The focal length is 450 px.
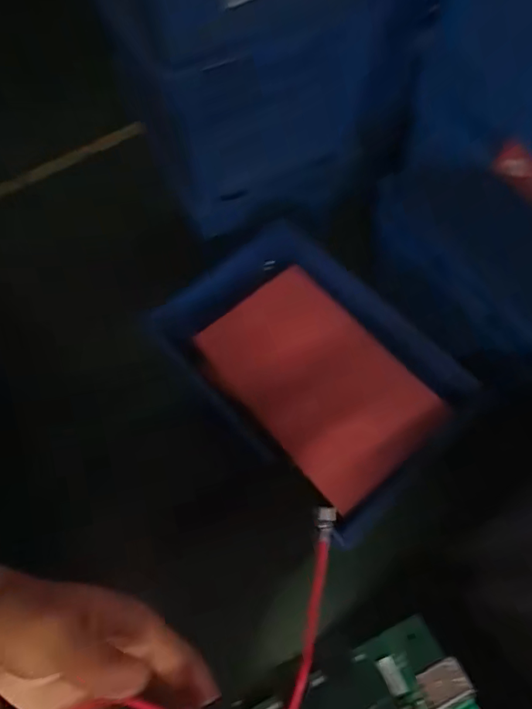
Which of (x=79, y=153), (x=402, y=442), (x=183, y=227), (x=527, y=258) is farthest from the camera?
(x=79, y=153)

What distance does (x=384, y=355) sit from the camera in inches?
32.17

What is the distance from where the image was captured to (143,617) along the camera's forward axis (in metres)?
0.23

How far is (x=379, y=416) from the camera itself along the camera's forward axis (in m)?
0.81

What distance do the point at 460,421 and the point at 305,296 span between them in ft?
1.20

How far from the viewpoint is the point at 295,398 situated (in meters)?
0.83

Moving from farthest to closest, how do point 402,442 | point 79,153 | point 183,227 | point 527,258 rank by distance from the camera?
1. point 79,153
2. point 183,227
3. point 402,442
4. point 527,258

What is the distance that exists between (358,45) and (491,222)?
0.41 metres

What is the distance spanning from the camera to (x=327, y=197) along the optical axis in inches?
40.55

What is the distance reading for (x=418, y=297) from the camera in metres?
0.87

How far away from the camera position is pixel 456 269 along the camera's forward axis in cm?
82.1

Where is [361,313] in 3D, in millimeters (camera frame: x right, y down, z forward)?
(197, -84, 926)

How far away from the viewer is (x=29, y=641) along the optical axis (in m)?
0.21

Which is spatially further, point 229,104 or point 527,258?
point 229,104

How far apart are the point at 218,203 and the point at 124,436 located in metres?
0.56

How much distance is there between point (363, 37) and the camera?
0.81 meters

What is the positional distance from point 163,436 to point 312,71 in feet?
2.37

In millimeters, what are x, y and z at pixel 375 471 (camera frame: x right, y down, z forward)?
(198, 212, 810)

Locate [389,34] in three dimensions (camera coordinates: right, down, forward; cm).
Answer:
(22.6, -58.2, 81.8)

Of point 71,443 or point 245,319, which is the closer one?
point 71,443

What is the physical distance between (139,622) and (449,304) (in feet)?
2.51

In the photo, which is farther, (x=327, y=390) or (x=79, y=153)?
(x=79, y=153)

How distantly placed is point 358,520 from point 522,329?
16.94 inches
